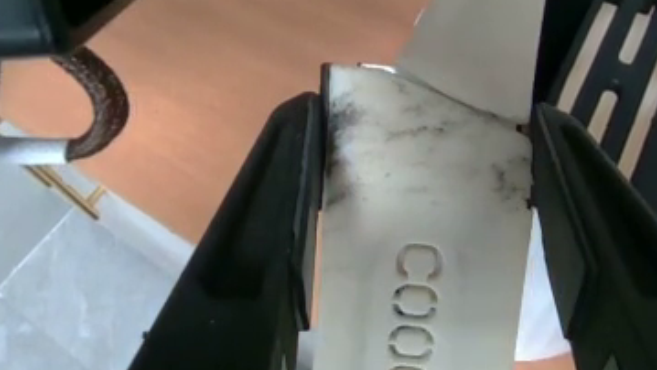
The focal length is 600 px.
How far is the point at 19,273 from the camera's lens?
4.644 ft

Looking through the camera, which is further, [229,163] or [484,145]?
[229,163]

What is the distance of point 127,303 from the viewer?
1364 millimetres

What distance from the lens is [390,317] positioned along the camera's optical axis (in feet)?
0.432

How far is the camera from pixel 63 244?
1440 mm

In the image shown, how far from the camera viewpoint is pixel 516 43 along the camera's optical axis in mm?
117

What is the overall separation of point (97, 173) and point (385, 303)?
41.4cm

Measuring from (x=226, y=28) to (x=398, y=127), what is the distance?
1.545 ft

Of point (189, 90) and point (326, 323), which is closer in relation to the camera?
point (326, 323)

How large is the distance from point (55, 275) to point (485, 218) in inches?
57.10

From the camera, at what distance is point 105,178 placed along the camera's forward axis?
19.44 inches

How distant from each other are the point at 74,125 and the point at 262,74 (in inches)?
6.40

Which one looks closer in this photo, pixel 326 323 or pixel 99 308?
pixel 326 323

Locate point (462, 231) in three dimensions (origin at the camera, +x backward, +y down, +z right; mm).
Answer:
(-125, 10, 28)

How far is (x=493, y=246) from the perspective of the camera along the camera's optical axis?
12.6cm

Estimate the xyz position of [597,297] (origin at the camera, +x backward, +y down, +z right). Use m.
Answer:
(-0.090, 0.017, 0.041)

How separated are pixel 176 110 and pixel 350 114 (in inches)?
16.52

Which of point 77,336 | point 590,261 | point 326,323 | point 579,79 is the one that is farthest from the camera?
point 77,336

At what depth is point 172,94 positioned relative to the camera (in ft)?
1.737

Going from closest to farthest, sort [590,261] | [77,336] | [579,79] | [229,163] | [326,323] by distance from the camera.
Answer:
[590,261]
[326,323]
[579,79]
[229,163]
[77,336]

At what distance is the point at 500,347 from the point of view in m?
0.132

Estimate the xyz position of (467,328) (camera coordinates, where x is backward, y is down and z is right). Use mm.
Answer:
(-131, 31, 30)
